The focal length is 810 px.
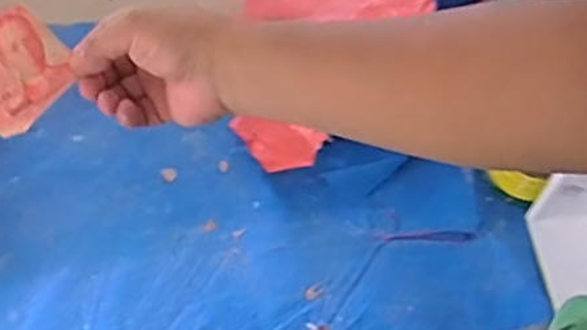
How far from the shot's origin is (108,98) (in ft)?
1.794

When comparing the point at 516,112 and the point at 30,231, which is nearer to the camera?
the point at 516,112

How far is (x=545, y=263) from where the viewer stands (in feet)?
4.695

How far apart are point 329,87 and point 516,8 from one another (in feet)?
0.377

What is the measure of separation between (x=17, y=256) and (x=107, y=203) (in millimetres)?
189

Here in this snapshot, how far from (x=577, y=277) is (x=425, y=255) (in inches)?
10.13

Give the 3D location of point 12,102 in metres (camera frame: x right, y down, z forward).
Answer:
(-0.187, -0.041, 0.533)

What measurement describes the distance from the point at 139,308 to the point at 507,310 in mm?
646

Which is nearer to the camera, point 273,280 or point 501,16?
point 501,16

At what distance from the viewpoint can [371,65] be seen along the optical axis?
1.547 feet

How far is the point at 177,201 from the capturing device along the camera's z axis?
1541 mm

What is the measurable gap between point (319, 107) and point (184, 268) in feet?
3.400

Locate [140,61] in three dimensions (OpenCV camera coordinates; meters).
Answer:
(-0.100, -0.068, 0.528)

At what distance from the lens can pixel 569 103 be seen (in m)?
0.429

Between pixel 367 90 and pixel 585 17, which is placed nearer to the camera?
pixel 585 17

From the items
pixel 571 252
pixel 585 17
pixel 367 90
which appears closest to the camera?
pixel 585 17

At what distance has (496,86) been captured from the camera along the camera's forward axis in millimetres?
447

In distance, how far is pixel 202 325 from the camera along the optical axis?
4.737ft

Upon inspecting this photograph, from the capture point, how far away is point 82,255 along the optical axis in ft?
4.958

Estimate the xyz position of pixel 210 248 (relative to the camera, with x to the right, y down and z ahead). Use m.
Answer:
(-0.153, 0.154, 1.500)

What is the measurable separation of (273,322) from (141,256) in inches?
10.85

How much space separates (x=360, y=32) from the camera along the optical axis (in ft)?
1.555

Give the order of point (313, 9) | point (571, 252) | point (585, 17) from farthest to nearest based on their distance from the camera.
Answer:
point (313, 9), point (571, 252), point (585, 17)
